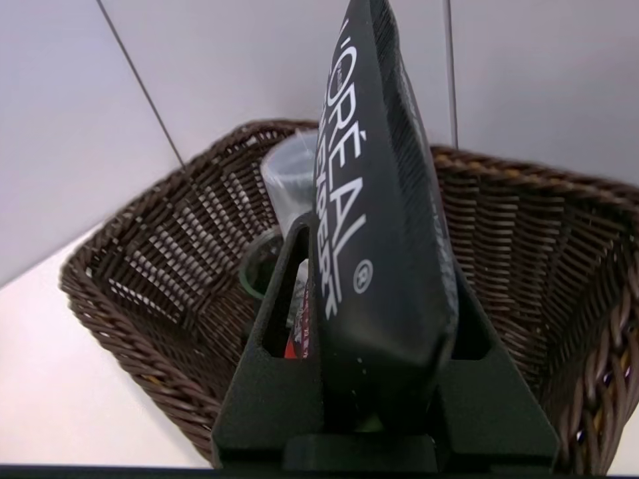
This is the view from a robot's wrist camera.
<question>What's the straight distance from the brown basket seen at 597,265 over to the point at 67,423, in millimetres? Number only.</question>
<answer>351</answer>
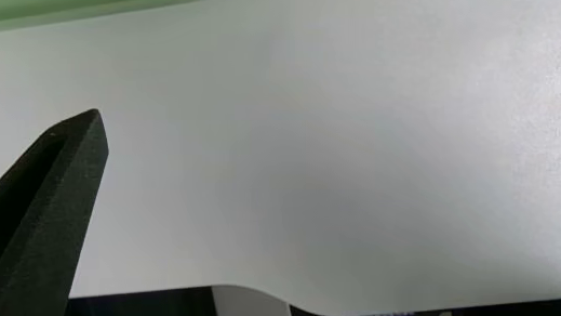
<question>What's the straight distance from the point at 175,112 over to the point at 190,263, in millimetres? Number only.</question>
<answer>78</answer>
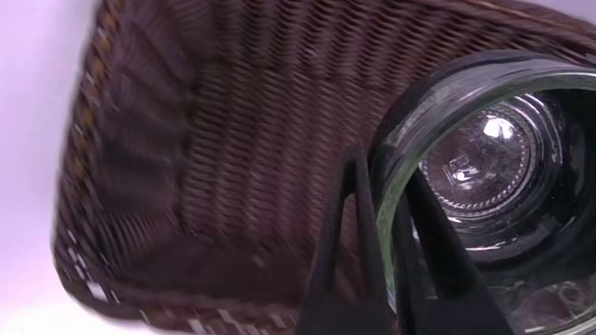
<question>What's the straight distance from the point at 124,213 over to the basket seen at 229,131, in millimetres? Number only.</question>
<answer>102</answer>
